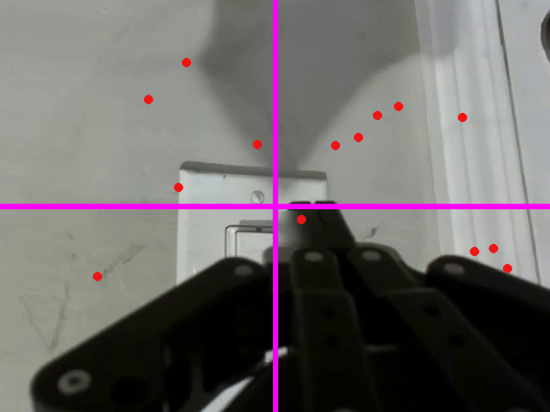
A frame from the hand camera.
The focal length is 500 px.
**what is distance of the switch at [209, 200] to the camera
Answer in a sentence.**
The camera is 24.8 cm from the switch at [209, 200].

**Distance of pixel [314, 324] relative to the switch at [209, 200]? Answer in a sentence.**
It's about 15.9 cm.

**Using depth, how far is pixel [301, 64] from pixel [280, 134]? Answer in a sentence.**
I get 4.6 cm.

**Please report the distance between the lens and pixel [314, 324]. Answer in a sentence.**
I'd say 9.6 cm.

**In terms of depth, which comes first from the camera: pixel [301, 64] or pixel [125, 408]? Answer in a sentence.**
It's pixel [125, 408].

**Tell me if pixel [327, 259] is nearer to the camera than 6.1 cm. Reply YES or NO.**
NO.

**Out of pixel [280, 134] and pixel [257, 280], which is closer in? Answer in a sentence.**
That's pixel [257, 280].

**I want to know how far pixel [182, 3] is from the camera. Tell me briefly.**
27.1 cm or so.

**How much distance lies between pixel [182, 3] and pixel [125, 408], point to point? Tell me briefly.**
About 23.7 cm apart.

